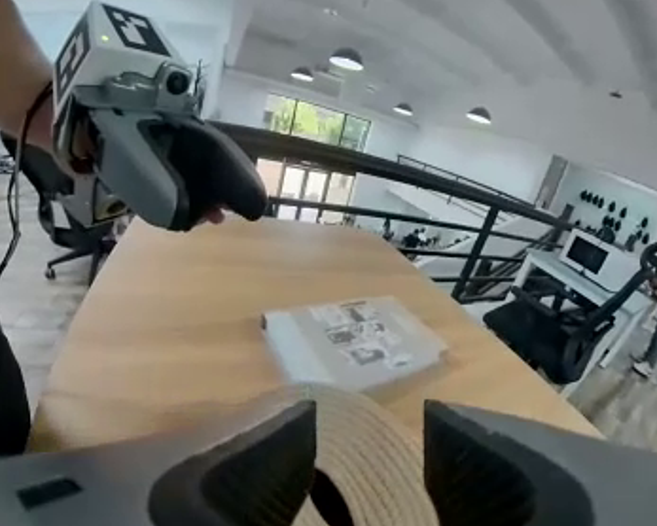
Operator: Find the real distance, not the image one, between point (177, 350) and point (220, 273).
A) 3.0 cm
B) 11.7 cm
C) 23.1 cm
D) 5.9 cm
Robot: C
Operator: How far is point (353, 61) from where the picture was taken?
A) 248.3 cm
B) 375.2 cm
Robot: B
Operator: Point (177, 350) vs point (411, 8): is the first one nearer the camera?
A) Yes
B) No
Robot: A
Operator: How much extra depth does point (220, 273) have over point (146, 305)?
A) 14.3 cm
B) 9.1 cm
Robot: A
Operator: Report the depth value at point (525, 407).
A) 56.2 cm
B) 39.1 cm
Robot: B
